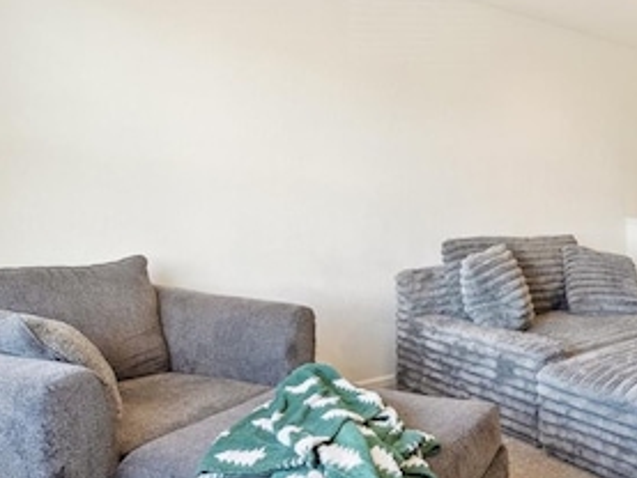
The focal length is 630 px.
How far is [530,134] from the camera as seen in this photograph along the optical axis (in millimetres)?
3848

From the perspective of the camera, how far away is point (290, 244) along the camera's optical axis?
3084mm

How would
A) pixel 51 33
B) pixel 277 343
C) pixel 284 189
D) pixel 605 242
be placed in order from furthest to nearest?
pixel 605 242 → pixel 284 189 → pixel 51 33 → pixel 277 343

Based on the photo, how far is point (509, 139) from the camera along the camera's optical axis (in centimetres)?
376

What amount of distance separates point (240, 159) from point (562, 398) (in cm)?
172

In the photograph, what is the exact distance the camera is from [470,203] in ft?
11.9

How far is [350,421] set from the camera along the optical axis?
1.48 meters

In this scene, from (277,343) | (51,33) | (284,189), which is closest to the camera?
(277,343)

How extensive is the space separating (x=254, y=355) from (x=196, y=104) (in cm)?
119

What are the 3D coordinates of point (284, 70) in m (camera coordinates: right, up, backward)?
(-0.13, 0.80, -3.02)

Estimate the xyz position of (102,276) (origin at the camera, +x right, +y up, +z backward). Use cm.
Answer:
(-70, -12, -236)

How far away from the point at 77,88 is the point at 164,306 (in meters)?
0.92

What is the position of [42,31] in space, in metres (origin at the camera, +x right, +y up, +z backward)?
(-0.98, 0.78, -2.57)

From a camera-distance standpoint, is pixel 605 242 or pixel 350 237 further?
pixel 605 242

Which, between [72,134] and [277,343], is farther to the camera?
[72,134]

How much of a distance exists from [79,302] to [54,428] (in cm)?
80

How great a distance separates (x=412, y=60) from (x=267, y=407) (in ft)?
7.48

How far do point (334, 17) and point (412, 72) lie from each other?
0.53 metres

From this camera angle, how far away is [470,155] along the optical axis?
3.61 metres

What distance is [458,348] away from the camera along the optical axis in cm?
279

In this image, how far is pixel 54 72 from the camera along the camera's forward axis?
259 centimetres

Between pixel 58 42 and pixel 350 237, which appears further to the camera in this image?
pixel 350 237

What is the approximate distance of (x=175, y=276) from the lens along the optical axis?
9.33ft
